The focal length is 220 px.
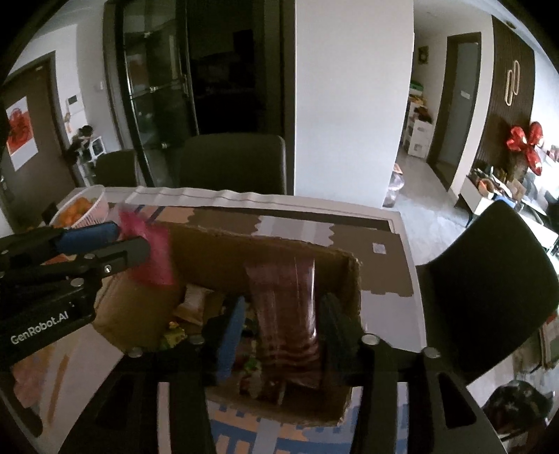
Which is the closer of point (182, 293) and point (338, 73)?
point (182, 293)

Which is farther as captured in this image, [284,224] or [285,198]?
[285,198]

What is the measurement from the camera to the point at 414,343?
0.851 ft

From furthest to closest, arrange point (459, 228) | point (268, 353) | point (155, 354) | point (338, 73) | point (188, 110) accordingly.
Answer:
1. point (459, 228)
2. point (188, 110)
3. point (338, 73)
4. point (268, 353)
5. point (155, 354)

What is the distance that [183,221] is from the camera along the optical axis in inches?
18.53

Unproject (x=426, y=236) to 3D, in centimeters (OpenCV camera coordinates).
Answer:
(117.2, -3.2, 148.7)

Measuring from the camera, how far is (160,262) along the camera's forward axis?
5.09 inches

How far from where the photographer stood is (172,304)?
0.914 ft

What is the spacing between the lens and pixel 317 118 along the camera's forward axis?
1.033 m

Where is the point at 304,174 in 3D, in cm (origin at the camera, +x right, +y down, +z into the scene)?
(13.7, -41.4, 129.7)

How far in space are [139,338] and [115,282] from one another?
0.268 feet

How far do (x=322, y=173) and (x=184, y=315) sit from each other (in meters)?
1.183

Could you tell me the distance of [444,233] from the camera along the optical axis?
151.6 cm

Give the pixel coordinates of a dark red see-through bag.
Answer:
(283,307)

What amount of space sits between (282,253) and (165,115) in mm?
1728

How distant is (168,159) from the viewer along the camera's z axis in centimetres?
158.8

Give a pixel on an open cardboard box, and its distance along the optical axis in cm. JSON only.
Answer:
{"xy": [244, 250], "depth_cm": 21.8}

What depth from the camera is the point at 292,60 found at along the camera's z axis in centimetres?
81.6

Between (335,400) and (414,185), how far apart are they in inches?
99.94
